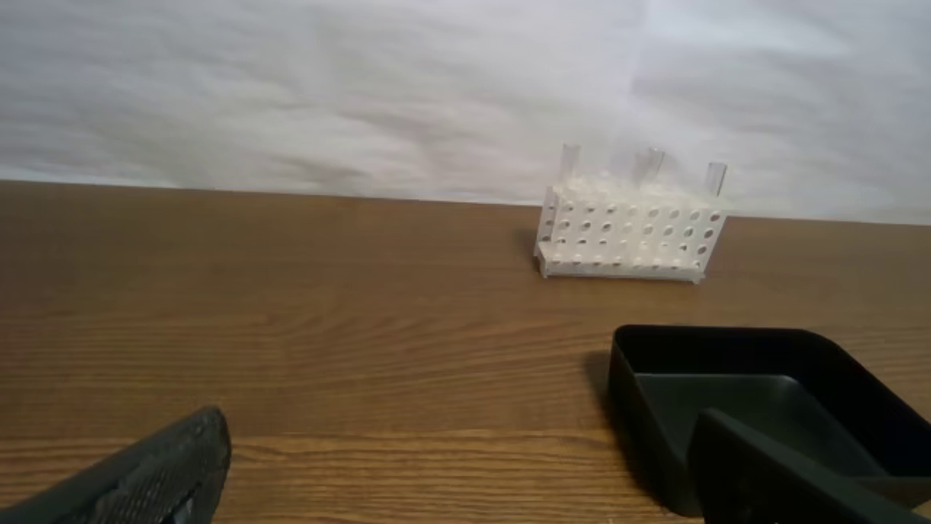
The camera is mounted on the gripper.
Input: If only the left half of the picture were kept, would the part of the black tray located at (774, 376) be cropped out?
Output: yes
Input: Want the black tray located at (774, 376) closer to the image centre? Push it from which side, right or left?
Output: right
